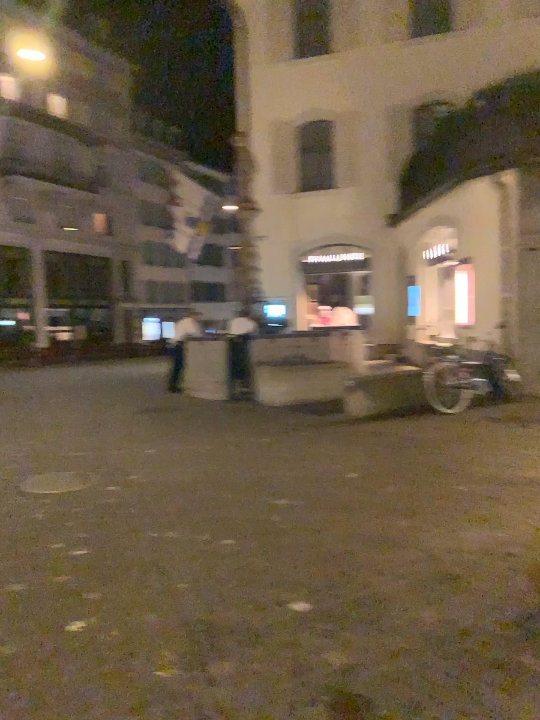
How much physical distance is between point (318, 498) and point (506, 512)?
1.38m

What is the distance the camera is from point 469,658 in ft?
8.47

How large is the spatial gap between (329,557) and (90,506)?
7.25 feet

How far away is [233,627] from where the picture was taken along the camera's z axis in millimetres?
2967

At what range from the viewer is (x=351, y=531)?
13.2 feet

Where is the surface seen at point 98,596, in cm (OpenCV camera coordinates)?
(-95, 137, 335)

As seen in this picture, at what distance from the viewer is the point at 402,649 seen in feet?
8.81

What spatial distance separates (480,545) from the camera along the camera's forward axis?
144 inches

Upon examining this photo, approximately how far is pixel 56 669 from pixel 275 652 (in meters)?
0.98

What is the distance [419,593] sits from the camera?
3156mm

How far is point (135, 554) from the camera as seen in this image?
3918mm

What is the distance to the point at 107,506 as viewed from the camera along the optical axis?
488 centimetres

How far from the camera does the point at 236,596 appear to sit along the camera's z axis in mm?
3273

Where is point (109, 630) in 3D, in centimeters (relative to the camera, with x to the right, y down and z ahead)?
(-79, 139, 299)

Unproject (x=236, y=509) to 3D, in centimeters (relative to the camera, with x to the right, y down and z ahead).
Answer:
(-25, 122, 463)
